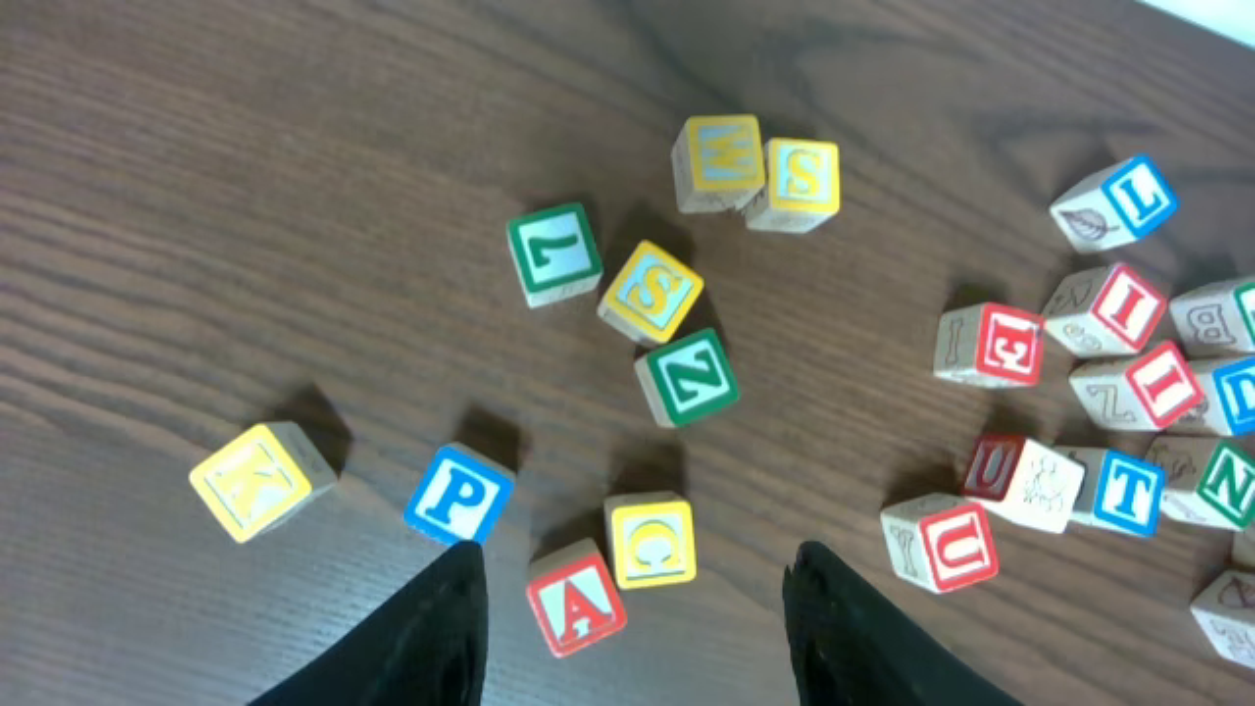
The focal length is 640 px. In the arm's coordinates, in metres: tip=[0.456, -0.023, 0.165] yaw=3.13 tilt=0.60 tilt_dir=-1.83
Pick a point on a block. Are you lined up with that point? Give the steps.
Block: at (267, 473)
Going straight down, the gripper lands at: (559, 485)
Error right in the image ≈ -0.102 m
Error up in the image ≈ 0.007 m
Image right, in the arm's axes = (cos(yaw), sin(yaw)) = (cos(3.13), sin(3.13)) = (-1.000, 0.012)
Image up, in the arm's axes = (-sin(yaw), cos(yaw)) = (-0.012, -1.000)
Move = error right * image right + error up * image up = -0.102 * (-1.000, 0.012) + 0.007 * (-0.012, -1.000) = (0.102, -0.008) m
Goal = tip + move = (0.456, -0.023) + (0.102, -0.008) = (0.558, -0.031) m
Distance to move = sqrt(0.102^2 + (-0.008)^2) = 0.102 m
Lined up (within 0.02 m)? 0.102 >= 0.02, so no
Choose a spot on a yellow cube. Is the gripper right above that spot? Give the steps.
Yellow cube: at (655, 287)
Going straight down, the gripper lands at: (559, 485)
Error right in the image ≈ 0.034 m
Error up in the image ≈ 0.077 m
Image right, in the arm's axes = (cos(yaw), sin(yaw)) = (cos(3.13), sin(3.13)) = (-1.000, 0.012)
Image up, in the arm's axes = (-sin(yaw), cos(yaw)) = (-0.012, -1.000)
Move = error right * image right + error up * image up = 0.034 * (-1.000, 0.012) + 0.077 * (-0.012, -1.000) = (-0.035, -0.077) m
Goal = tip + move = (0.456, -0.023) + (-0.035, -0.077) = (0.421, -0.100) m
Distance to move = sqrt((-0.035)^2 + (-0.077)^2) = 0.085 m
Lined up (within 0.02 m)? 0.085 >= 0.02, so no
